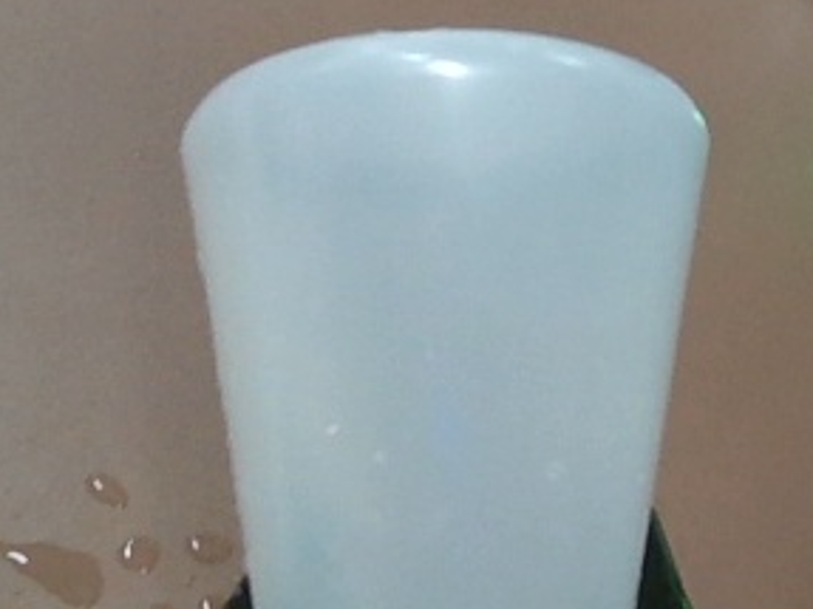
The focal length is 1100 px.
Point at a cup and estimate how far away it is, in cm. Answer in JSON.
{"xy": [443, 219], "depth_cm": 12.1}
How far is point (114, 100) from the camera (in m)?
0.403
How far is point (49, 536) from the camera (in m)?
0.323
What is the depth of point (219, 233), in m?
0.131
